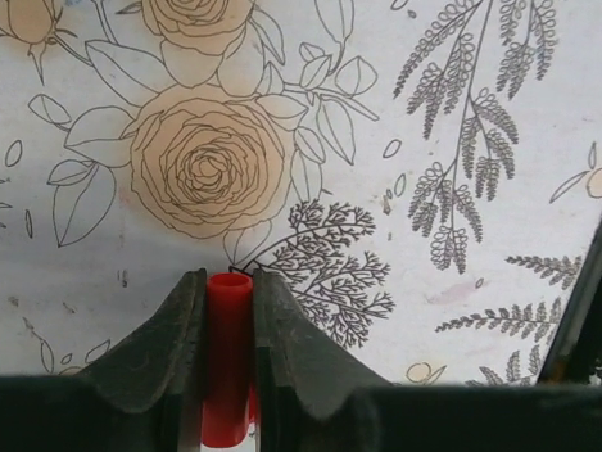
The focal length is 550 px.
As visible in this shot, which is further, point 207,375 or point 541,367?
point 541,367

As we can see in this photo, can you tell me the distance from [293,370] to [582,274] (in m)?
0.119

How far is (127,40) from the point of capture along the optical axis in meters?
0.122

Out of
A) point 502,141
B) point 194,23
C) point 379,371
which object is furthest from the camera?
point 379,371

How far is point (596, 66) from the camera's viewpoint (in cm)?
14.0

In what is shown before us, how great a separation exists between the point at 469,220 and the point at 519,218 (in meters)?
0.014

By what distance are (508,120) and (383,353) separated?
0.244ft

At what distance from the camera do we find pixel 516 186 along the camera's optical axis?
15.1 cm

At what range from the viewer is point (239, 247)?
147mm

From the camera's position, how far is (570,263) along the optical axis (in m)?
0.163

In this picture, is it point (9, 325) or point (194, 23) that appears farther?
point (9, 325)

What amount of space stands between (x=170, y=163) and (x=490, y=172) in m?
0.083

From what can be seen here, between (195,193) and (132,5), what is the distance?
47 millimetres

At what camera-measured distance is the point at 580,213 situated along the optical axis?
0.157 metres

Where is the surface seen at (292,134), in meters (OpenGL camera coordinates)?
(-0.003, 0.023, -0.136)

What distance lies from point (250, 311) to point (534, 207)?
0.082m

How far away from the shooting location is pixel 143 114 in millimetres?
129

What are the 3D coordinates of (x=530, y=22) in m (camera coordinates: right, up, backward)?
(0.053, 0.048, -0.133)

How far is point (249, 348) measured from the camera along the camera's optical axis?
0.126 metres

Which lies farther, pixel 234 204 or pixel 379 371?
pixel 379 371

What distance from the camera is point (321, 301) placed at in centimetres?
15.7

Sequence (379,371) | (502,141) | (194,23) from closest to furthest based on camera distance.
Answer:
(194,23) → (502,141) → (379,371)

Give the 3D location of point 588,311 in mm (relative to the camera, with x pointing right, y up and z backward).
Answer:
(84, -25, -172)
